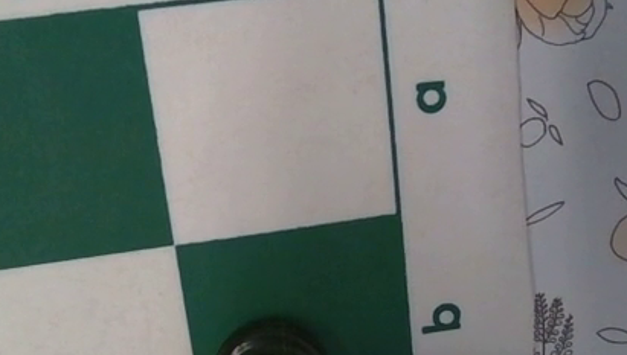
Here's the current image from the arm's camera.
Query: Can you tell how far pixel (218, 227) is from the camera? A rough figure will do.
Result: It's about 104 mm away.
Query: I'm checking: pixel (563, 133) further than 300 mm from the camera?
Result: no
Query: How far away from the viewer does pixel (202, 259) sit? A rough figure will do.
Result: 104 mm from the camera.
Query: Please tell me the depth of pixel (577, 319) as seen from the camera. A rough figure will do.
Result: It's about 120 mm away.
Query: I need the actual distance from pixel (202, 259) to pixel (380, 275), not the on-screen one. A rough figure will do.
Result: Roughly 30 mm.
Query: Could you estimate how far pixel (380, 275) is from the camera? A rough figure will do.
Result: Looks like 110 mm.
Query: How far back from the lens is pixel (121, 293)? A rough figure will do.
Result: About 102 mm from the camera.
